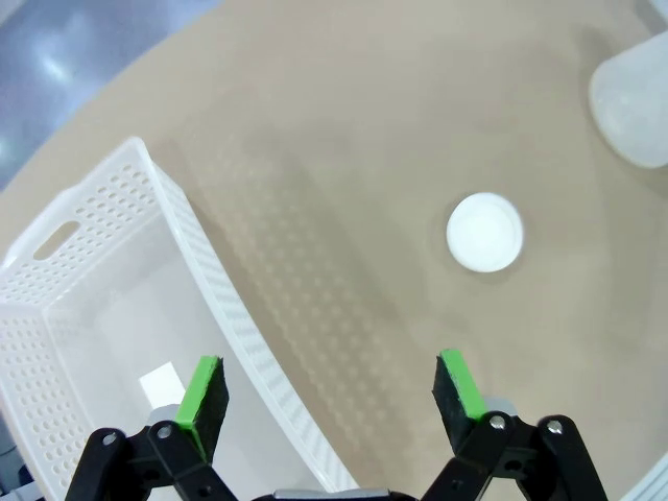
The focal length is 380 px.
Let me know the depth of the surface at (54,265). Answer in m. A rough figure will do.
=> About 0.24 m from the camera.
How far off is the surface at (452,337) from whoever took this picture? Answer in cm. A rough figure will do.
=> Approximately 25 cm.
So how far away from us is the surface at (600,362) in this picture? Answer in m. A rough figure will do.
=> About 0.23 m.
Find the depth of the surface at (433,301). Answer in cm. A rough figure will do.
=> That's 25 cm.
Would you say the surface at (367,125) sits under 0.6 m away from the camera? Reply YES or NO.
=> YES
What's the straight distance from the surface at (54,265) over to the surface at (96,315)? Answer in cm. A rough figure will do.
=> Roughly 6 cm.
